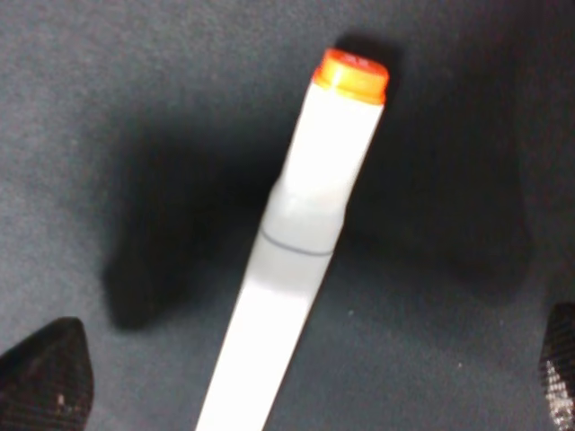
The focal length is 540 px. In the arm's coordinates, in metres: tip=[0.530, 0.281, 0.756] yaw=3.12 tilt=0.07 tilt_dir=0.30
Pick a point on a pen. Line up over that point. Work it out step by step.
Pen: at (296, 252)
Where the gripper would land: (308, 328)
Offset right in the picture: about -0.002 m
Offset up in the picture: about 0.030 m
Picture right, in the arm's axes = (cos(yaw), sin(yaw)) = (cos(3.12), sin(3.12)) = (-1.000, 0.022)
Picture up, in the arm's axes = (-sin(yaw), cos(yaw)) = (-0.022, -1.000)
Move = offset right * picture right + offset up * picture up = -0.002 * (-1.000, 0.022) + 0.030 * (-0.022, -1.000) = (0.001, -0.030) m
Goal = tip + move = (0.530, 0.281) + (0.001, -0.030) = (0.531, 0.251) m
Distance to move = sqrt(0.001^2 + (-0.030)^2) = 0.030 m
Lined up to begin with (within 0.02 m)? 0.030 >= 0.02, so no
